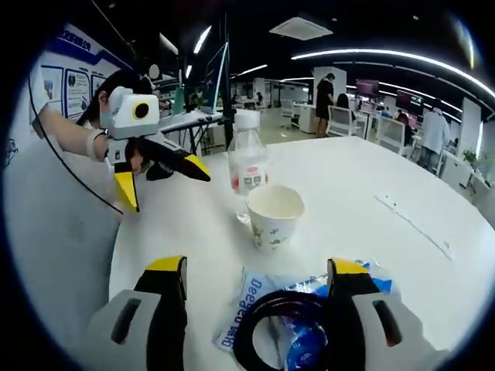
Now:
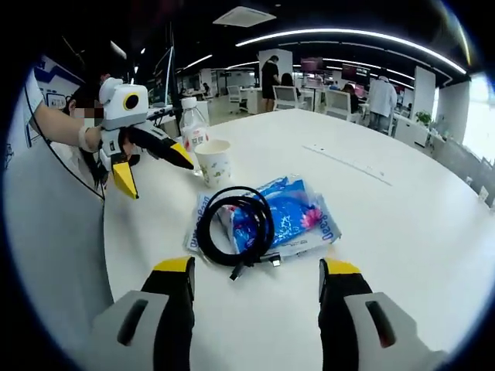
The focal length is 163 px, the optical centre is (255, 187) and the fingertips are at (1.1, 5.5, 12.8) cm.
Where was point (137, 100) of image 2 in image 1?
[147, 109]
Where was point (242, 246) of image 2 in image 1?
[293, 362]
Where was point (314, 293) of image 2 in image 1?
out of view
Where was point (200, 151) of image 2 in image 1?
[259, 209]
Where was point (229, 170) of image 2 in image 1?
[292, 235]
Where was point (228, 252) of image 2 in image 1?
[271, 364]
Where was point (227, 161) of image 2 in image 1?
[293, 227]
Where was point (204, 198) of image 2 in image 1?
[252, 281]
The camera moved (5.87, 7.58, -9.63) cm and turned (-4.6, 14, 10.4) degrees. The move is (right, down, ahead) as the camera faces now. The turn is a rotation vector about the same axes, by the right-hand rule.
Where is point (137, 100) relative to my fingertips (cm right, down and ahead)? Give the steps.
Same point in image 1: (147, 109)
Lens distortion: too large to triangulate
Depth ≈ 16.7 cm
Right of the camera ≈ -17.3 cm
Down from the camera ≈ -12.7 cm
Offset = (right, down, depth) − fingertips = (-17.3, -12.7, 16.7) − (1.1, 5.5, 12.8) = (-18.4, -18.2, 3.9) cm
Would closing now pinch that exact spot? no
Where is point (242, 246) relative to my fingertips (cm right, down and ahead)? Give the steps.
Same point in image 1: (293, 362)
Lens distortion: too large to triangulate
Depth ≈ 19.7 cm
Right of the camera ≈ -1.6 cm
Down from the camera ≈ 7.6 cm
Offset = (right, down, depth) − fingertips = (-1.6, 7.6, 19.7) − (1.1, 5.5, 12.8) = (-2.7, 2.1, 6.9) cm
Would closing now pinch that exact spot? no
